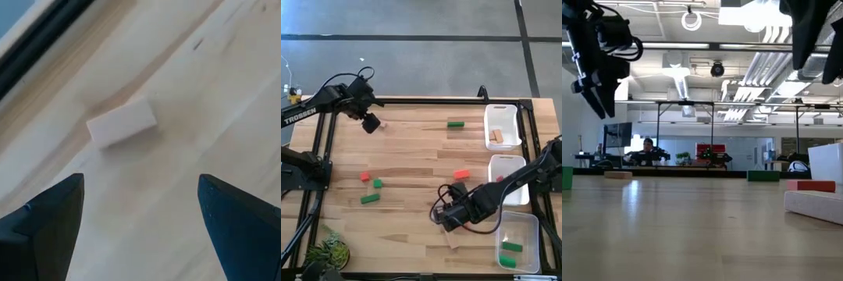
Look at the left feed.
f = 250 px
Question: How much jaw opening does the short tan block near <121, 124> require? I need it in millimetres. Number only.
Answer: 30

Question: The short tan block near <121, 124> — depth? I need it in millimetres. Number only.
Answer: 236

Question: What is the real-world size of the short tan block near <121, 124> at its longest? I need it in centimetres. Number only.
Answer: 6.2

